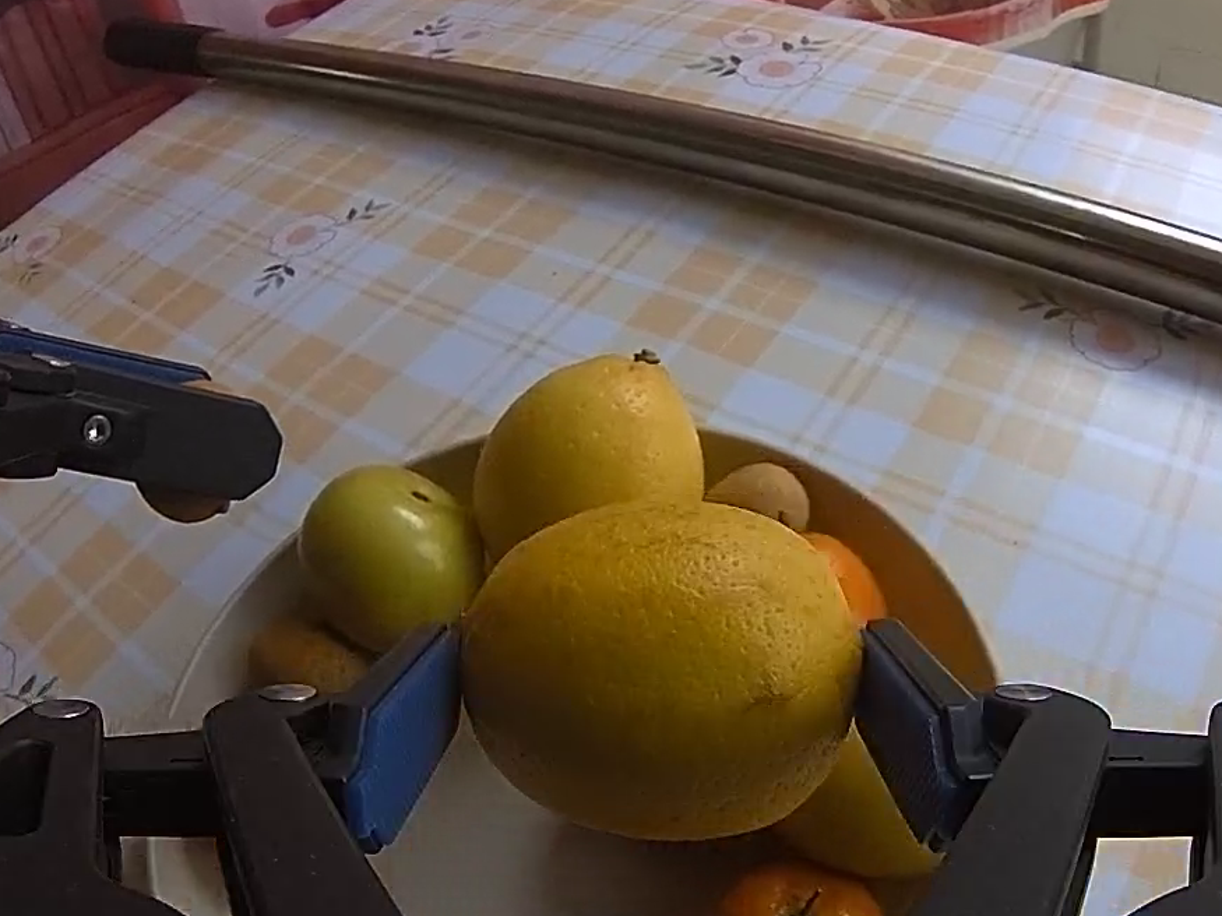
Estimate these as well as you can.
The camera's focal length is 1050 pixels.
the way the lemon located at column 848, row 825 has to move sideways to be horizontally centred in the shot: left.
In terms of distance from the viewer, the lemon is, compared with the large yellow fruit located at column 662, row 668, farther.
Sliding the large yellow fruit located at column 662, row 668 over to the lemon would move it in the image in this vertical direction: down.
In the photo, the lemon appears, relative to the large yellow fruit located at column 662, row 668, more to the right.
